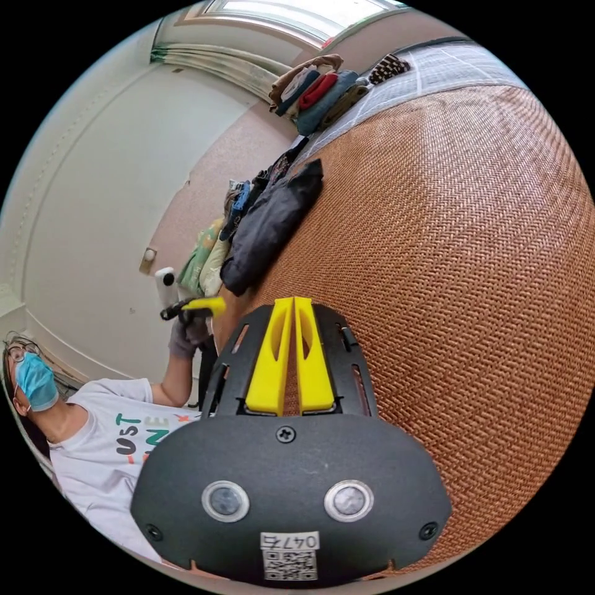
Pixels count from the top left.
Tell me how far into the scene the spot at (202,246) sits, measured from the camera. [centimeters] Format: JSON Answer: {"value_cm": 113}
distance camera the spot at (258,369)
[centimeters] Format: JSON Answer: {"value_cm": 7}
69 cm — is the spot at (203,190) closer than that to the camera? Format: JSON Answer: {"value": false}
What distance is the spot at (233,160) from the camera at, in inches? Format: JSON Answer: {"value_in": 54}
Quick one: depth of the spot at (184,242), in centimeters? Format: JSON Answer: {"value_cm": 135}
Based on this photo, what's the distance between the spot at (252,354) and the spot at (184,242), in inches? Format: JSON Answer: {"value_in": 69}
